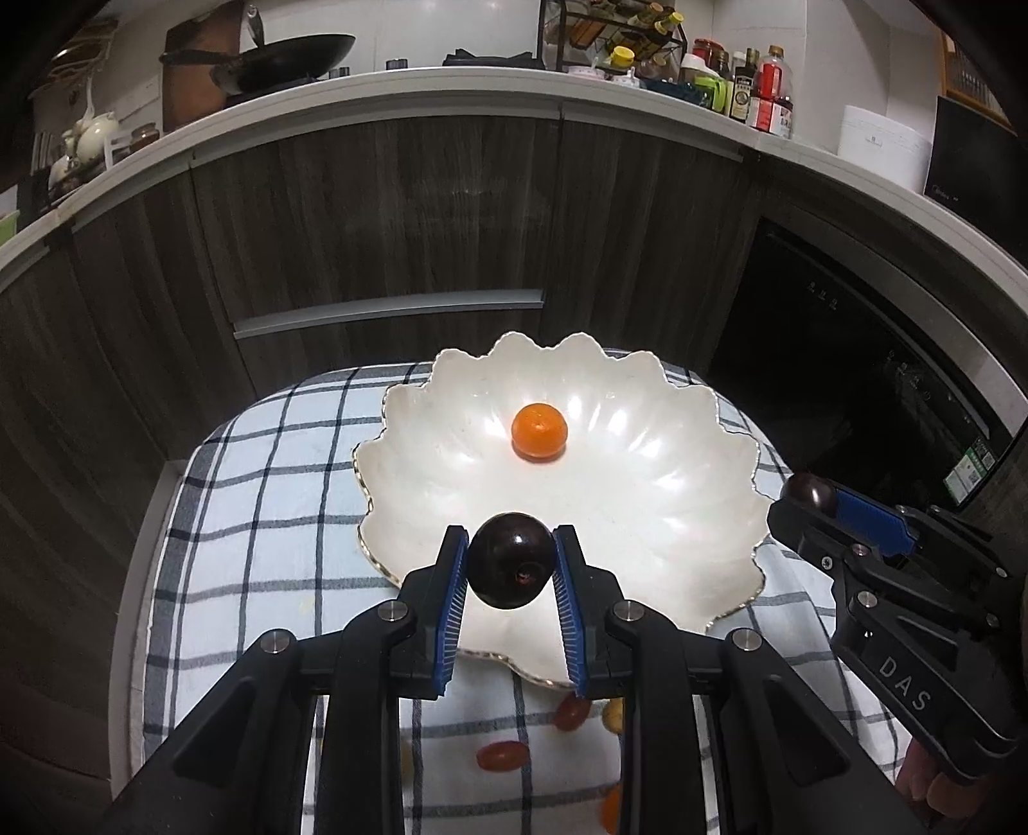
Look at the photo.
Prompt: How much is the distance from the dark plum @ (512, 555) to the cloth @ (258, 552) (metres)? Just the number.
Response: 0.243

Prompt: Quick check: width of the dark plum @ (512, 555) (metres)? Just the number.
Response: 0.025

